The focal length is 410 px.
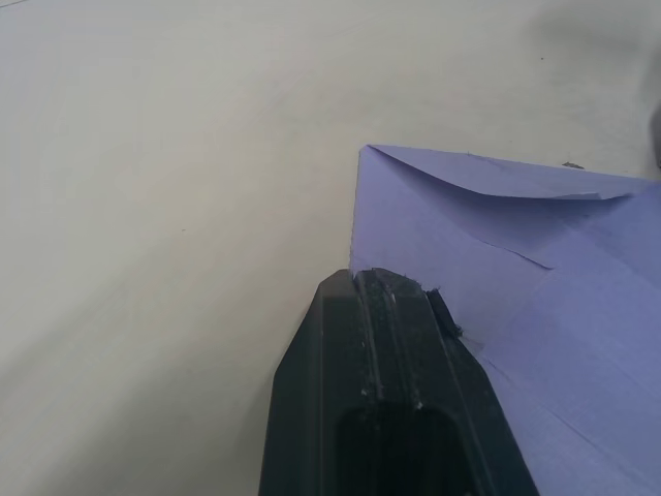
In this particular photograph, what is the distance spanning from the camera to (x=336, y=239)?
0.110 meters

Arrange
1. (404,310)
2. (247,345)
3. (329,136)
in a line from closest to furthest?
1. (404,310)
2. (247,345)
3. (329,136)

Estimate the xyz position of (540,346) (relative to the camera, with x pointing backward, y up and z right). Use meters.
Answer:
(-0.091, -0.022, 0.047)

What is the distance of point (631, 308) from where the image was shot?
3.75 inches

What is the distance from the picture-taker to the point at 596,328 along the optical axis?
0.093 m

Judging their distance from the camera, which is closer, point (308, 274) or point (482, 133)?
point (308, 274)

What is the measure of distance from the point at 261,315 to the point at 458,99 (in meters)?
0.121

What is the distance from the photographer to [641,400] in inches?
3.22

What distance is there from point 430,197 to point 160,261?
0.074 m

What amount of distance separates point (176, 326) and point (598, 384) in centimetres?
9.4

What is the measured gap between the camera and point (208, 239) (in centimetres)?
11.2

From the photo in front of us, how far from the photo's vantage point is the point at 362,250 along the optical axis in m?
0.104

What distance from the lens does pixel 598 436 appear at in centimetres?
7.9

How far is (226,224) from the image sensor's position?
4.54 inches

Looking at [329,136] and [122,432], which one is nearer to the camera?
[122,432]

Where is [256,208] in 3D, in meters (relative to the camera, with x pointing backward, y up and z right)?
(-0.120, 0.011, -0.022)

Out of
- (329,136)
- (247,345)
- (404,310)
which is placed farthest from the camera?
(329,136)

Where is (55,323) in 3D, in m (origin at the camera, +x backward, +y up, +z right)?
(-0.095, -0.018, -0.065)

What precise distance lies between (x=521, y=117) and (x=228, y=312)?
0.136m

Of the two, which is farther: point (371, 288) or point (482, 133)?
point (482, 133)

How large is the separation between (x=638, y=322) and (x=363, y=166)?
0.259ft

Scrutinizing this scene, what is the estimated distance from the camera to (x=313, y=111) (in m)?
0.151

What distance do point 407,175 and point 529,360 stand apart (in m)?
0.057
